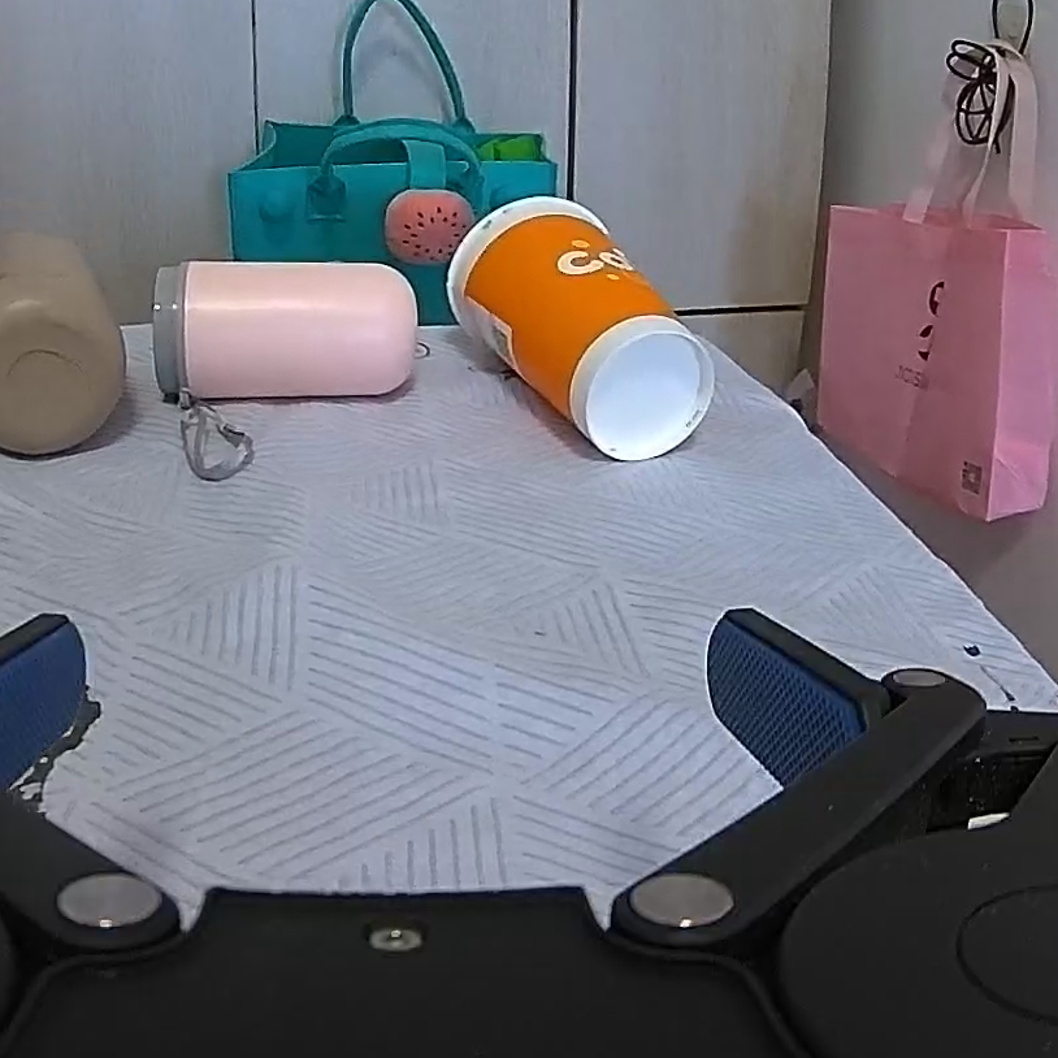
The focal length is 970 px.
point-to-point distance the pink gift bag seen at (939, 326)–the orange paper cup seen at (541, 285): 59 centimetres
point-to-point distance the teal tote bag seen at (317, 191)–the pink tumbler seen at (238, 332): 45 centimetres
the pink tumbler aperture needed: 6 centimetres
